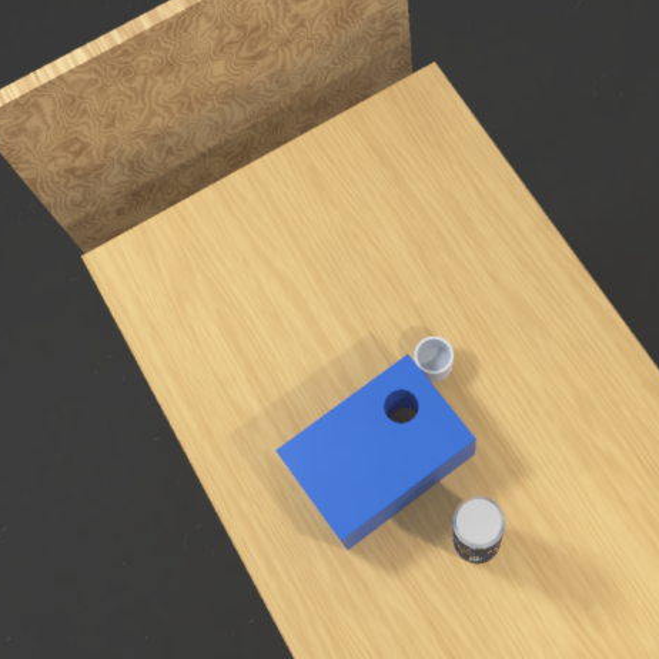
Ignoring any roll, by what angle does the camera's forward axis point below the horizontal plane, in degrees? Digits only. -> 70
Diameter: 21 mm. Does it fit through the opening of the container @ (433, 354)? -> yes
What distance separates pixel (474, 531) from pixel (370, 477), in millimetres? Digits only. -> 140
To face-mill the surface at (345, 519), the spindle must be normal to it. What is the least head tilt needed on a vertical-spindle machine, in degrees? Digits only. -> 0
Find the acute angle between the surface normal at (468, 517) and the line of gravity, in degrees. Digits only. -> 0
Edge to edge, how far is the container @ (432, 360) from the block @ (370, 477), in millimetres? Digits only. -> 6
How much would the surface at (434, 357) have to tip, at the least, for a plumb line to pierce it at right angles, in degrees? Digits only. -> 1
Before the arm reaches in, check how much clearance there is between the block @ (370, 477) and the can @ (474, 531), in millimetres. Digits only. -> 52
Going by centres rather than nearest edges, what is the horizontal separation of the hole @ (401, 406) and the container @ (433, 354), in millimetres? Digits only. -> 80
